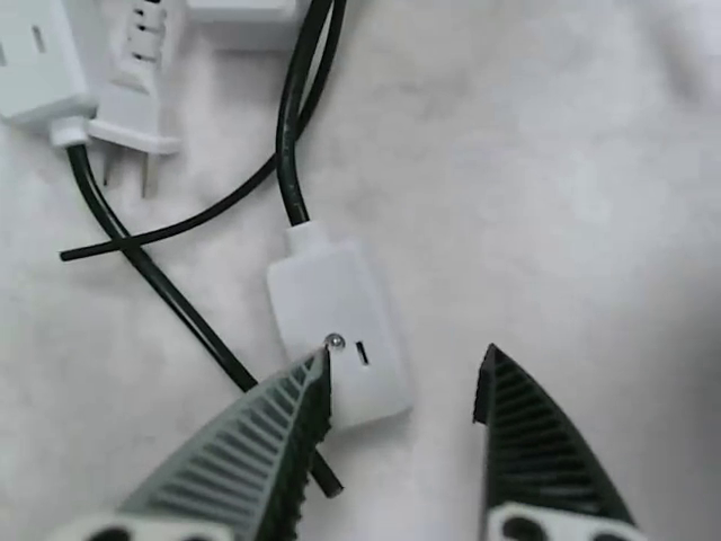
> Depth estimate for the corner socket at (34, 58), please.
I'd say 13.6 centimetres.
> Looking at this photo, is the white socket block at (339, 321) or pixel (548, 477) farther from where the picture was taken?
The white socket block at (339, 321), it's more distant.
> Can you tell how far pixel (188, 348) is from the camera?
About 16.1 centimetres from the camera.
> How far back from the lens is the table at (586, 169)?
Around 14.4 centimetres.
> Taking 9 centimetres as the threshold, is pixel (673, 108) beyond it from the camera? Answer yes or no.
Yes.
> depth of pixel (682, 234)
14.2 centimetres, roughly.
